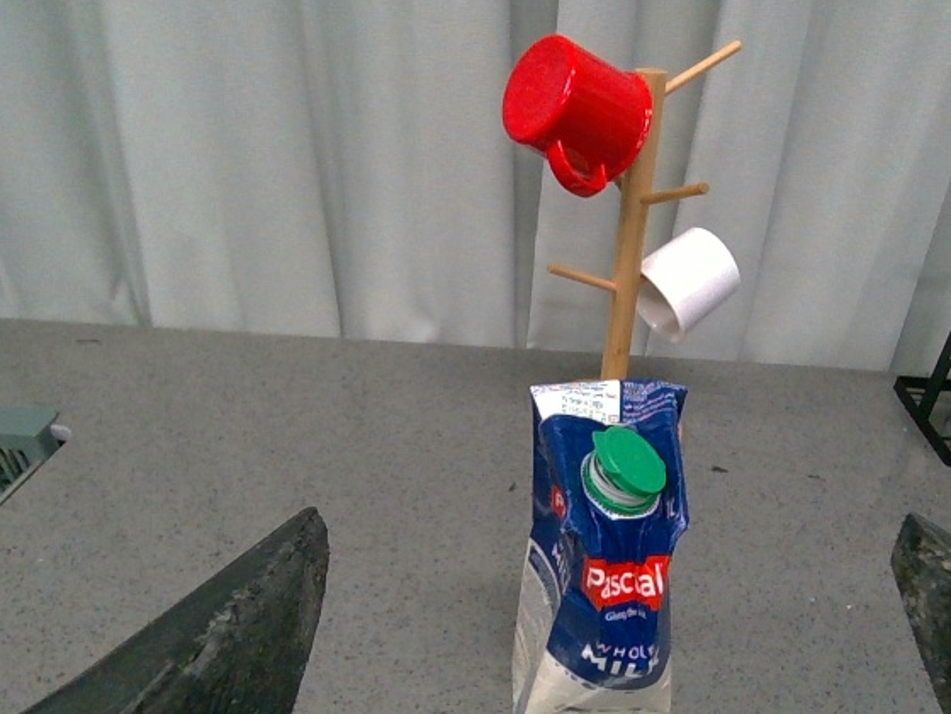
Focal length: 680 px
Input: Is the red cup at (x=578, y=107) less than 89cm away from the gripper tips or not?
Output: yes
